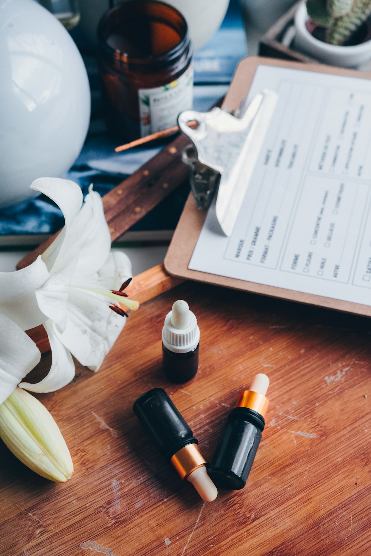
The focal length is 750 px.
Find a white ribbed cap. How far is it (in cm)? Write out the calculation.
Position in the image: (181, 329)
Opposite edges: (180, 299), (181, 352)
Size in the image = √((181 − 180)² + (352 − 299)²) = 53 px
Real size ≈ 3.1 cm
Distance from the camera = focal length × real size / size in the image = 750 × 3.1 / 53 = 43.9 cm
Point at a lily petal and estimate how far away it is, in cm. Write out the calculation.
Position in the image: (66, 206)
Opposite edges: (59, 267), (60, 178)
Size in the image = √((60 − 59)² + (267 − 178)²) = 89 px
Real size ≈ 5.0 cm
Distance from the camera = focal length × real size / size in the image = 750 × 5.0 / 89 = 42.1 cm
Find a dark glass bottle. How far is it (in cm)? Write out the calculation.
Position in the image: (240, 437)
Opposite edges: (223, 487), (263, 374)
Size in the image = √((263 − 223)² + (487 − 374)²) = 120 px
Real size ≈ 7.0 cm
Distance from the camera = focal length × real size / size in the image = 750 × 7.0 / 120 = 43.8 cm
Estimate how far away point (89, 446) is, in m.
0.45
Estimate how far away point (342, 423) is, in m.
0.46
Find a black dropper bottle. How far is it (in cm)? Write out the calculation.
Position in the image: (174, 439)
Opposite edges: (144, 393), (213, 499)
Size in the image = √((213 − 144)² + (499 − 393)²) = 126 px
Real size ≈ 7.3 cm
Distance from the camera = focal length × real size / size in the image = 750 × 7.3 / 126 = 43.5 cm
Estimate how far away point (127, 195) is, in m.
0.53
